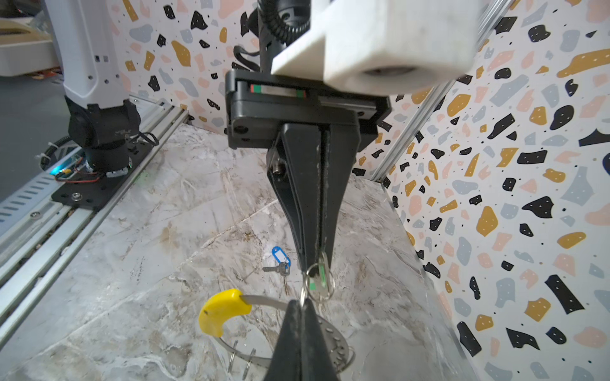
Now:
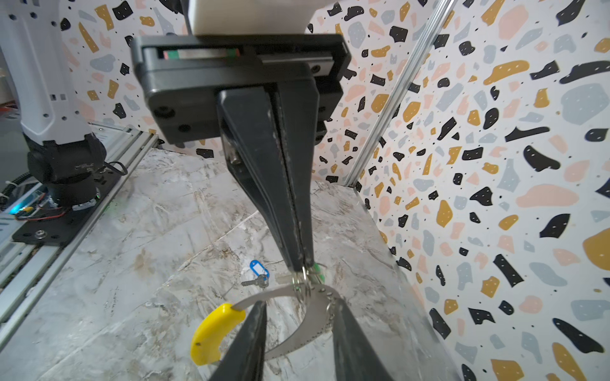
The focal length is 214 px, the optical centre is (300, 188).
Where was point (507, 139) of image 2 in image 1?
[582, 143]
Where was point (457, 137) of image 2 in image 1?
[513, 137]
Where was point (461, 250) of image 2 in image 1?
[505, 263]
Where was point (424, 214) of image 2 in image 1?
[462, 219]
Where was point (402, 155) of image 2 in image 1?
[442, 153]
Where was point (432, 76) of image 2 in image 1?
[488, 65]
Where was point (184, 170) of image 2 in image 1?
[212, 148]
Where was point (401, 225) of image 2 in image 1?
[433, 228]
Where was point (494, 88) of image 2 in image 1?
[571, 81]
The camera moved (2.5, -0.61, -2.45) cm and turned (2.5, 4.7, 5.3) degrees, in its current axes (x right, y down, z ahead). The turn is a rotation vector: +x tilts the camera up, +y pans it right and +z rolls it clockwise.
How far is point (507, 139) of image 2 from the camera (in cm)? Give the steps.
Match in image 1: (582, 143)
Lens distortion: small
Corrected for the turn = (582, 143) rotated by (-2.5, -4.7, -5.3) degrees = (532, 134)
Parallax in x = 532 - 507 = 25 px
Pixels from centre = 532 - 300 = 232 px
Depth = (focal length * move right - pixels from centre * move ahead) / parallax = (214 * 2.5 - 232 * (-2.45)) / 25 = (535 - (-568.4)) / 25 = 1103.4 / 25 = 44.1 cm
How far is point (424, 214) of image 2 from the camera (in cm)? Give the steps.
Match in image 1: (462, 219)
Lens distortion: small
Corrected for the turn = (462, 219) rotated by (-2.5, -4.7, -5.3) degrees = (439, 213)
Parallax in x = 439 - 424 = 15 px
Pixels from centre = 439 - 300 = 139 px
Depth = (focal length * move right - pixels from centre * move ahead) / parallax = (214 * 2.5 - 139 * (-2.45)) / 15 = (535 - (-340.55)) / 15 = 875.55 / 15 = 58.4 cm
